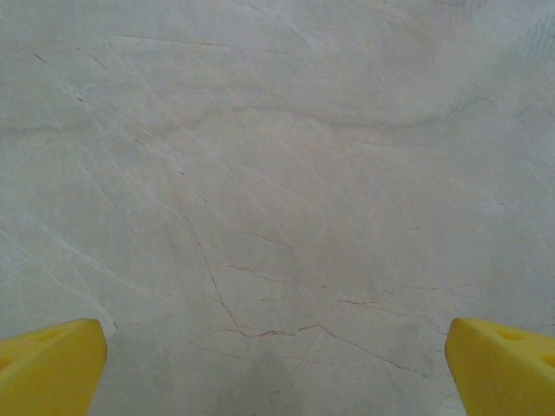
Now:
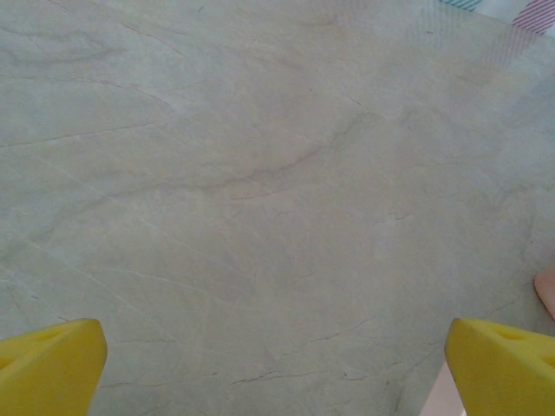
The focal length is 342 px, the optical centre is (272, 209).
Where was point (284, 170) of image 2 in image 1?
[402, 128]
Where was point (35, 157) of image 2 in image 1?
[191, 55]
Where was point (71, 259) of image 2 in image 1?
[213, 151]
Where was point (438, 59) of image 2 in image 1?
out of view
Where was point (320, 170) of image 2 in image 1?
[434, 138]
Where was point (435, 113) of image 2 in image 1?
[551, 115]
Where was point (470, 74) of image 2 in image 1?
out of view
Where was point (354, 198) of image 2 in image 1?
[463, 173]
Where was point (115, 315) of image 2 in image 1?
[245, 210]
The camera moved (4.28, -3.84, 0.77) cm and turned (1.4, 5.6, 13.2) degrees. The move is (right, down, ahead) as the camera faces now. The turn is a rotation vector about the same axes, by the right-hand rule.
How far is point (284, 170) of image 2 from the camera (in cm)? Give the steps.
In image 1: (402, 128)
Lens distortion: small
Corrected for the turn = (402, 128) rotated by (-1.4, -5.6, -13.2) degrees = (345, 116)
Disparity in x = 345 − 284 = 61 px
Pixels from centre = 345 − 272 = 73 px
Depth = (focal length × move right − pixels from centre × move ahead) ÷ disparity = (342 × 4.28 − 73 × 0.77) ÷ 61 = (1463.76 − 56.21) ÷ 61 = 1407.55 ÷ 61 = 23.1 cm
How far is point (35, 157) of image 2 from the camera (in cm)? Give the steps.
In image 1: (191, 55)
Lens distortion: small
Corrected for the turn = (191, 55) rotated by (-1.4, -5.6, -13.2) degrees = (123, 87)
Disparity in x = 123 − 35 = 88 px
Pixels from centre = 123 − 272 = -149 px
Depth = (focal length × move right − pixels from centre × move ahead) ÷ disparity = (342 × 4.28 − (-149) × 0.77) ÷ 88 = (1463.76 − (-114.73)) ÷ 88 = 1578.49 ÷ 88 = 17.9 cm
